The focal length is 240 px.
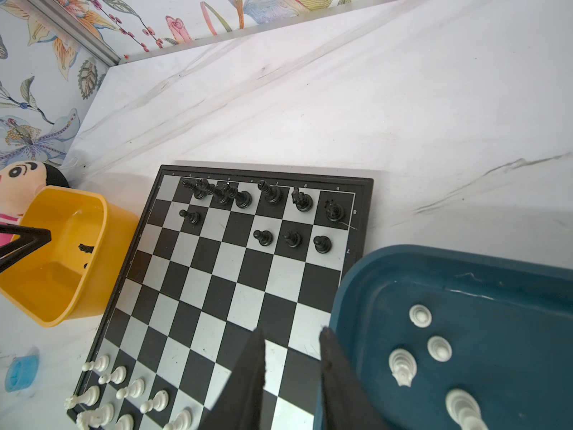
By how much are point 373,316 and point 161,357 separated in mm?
231

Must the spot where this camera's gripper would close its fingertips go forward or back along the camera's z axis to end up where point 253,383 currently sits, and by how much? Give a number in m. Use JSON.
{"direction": "back", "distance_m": 0.027}

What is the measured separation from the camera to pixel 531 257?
0.606 feet

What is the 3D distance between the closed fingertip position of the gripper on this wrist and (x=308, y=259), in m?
0.141

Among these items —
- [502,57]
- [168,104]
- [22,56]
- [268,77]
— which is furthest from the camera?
[22,56]

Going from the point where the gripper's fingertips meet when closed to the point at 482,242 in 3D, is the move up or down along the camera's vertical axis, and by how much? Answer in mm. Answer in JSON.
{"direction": "up", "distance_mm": 25}

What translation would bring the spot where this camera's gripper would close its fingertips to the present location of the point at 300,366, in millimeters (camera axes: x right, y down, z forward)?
(12, 75, 116)

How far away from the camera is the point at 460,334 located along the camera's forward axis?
0.187m

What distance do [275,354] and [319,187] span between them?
0.155 metres

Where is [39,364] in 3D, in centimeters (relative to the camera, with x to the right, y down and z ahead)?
(-38.5, 21.8, 39.1)

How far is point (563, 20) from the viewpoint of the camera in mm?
217

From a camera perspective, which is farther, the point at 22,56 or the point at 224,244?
the point at 22,56

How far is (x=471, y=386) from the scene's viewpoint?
0.178 meters

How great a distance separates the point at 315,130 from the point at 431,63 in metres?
0.144

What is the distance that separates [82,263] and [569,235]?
2.004 feet

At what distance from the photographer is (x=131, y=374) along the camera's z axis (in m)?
0.285

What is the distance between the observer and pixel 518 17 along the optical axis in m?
0.235

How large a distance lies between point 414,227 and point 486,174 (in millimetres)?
75

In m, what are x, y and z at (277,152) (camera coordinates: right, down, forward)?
(-0.012, -0.079, 0.315)

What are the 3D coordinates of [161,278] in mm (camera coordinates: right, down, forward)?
(-157, 74, 307)

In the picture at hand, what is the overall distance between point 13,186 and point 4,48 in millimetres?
306

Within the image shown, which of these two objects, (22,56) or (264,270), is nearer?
(264,270)

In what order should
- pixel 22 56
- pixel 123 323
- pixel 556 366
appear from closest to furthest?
pixel 556 366
pixel 123 323
pixel 22 56

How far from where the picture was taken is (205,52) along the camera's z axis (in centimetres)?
45.4

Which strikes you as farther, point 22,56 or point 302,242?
point 22,56

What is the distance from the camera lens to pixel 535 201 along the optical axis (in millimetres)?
192

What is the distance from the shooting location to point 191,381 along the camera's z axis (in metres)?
0.251
